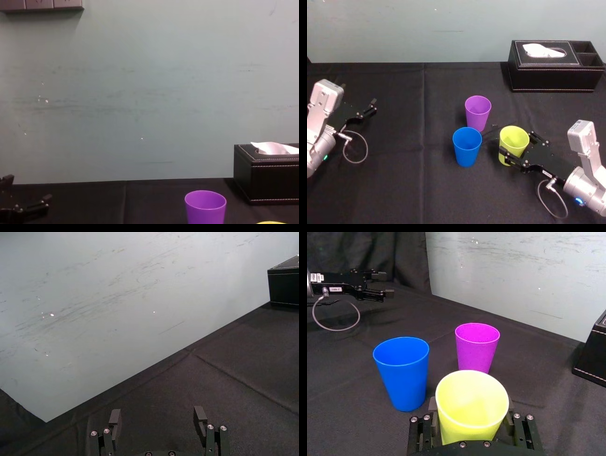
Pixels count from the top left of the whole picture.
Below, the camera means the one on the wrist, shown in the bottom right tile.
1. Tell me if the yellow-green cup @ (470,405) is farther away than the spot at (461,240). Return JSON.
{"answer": false}
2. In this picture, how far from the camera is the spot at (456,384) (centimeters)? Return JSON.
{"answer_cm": 17.7}
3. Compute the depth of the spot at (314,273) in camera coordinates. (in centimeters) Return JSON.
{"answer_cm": 36.1}
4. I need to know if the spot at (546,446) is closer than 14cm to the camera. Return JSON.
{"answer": false}
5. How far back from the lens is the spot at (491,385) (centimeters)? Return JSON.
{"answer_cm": 17.2}
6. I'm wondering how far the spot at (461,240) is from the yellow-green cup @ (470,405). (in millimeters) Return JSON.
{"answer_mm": 878}
